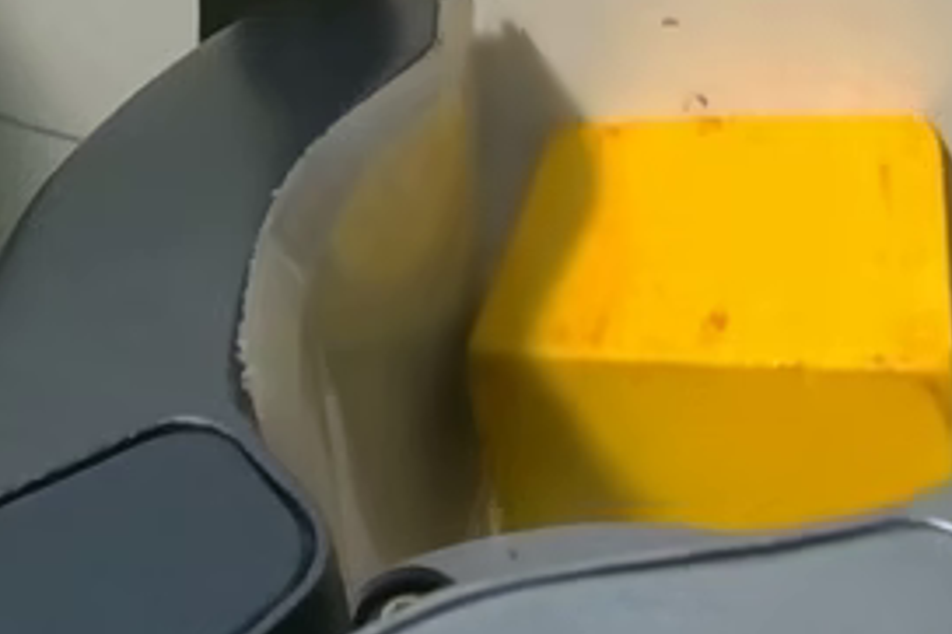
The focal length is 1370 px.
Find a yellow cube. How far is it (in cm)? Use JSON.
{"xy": [719, 317], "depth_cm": 11.6}
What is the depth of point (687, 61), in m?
0.143
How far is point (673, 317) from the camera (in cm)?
11.7
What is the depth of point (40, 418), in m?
0.076
